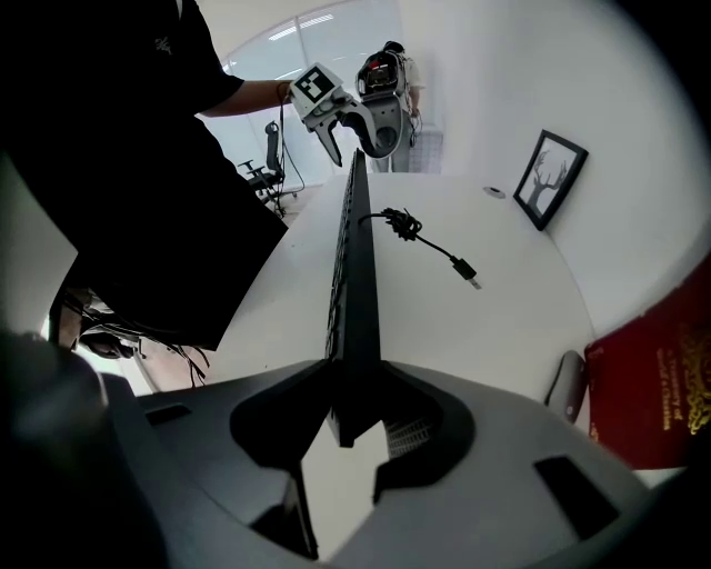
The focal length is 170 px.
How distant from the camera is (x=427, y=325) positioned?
0.187m

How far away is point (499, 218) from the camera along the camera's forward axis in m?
0.289

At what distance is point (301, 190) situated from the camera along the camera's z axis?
242.8 cm

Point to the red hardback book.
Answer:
[656,378]

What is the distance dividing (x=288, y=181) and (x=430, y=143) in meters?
2.219

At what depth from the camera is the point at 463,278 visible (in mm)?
217

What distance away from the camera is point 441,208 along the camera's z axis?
0.329 meters

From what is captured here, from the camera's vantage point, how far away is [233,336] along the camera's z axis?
21.5 centimetres

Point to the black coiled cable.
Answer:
[417,228]

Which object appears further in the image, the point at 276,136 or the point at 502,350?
the point at 276,136

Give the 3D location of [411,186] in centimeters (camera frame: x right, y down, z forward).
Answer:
(15.5, -25.6, 40.9)

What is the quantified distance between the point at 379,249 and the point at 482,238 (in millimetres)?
196

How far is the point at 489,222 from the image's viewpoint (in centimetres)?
28.3

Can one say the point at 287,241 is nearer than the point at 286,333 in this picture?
No

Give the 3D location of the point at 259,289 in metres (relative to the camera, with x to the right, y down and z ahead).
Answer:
(-0.162, 0.016, 0.263)

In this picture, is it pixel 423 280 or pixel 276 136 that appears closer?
pixel 423 280

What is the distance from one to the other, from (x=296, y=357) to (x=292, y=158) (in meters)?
2.880

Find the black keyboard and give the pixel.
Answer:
(356,267)

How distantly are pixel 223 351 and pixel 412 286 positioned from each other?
0.957 feet

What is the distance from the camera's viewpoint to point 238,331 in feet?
0.717
